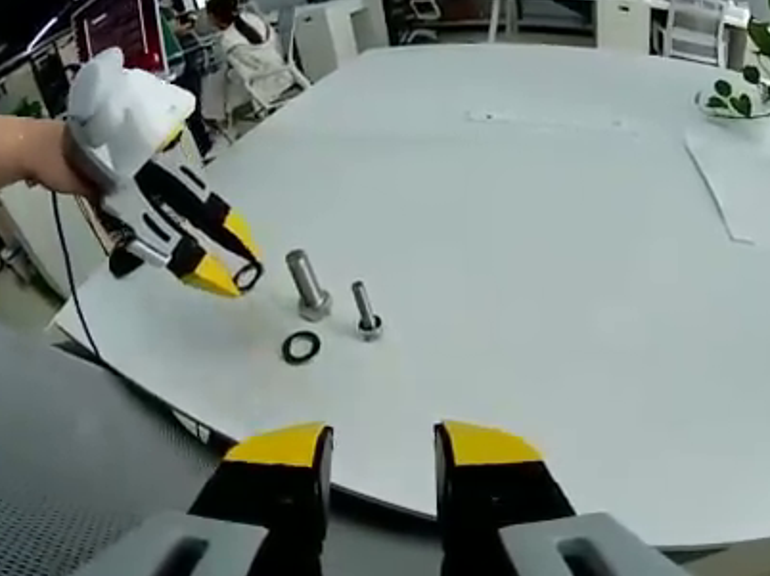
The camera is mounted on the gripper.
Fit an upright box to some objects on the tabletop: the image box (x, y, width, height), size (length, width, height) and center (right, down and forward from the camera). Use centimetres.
silver metal bolt: [285, 249, 46, 72]; [2.4, 1.6, 6.7]; [-6.8, 0.2, 35.5] cm

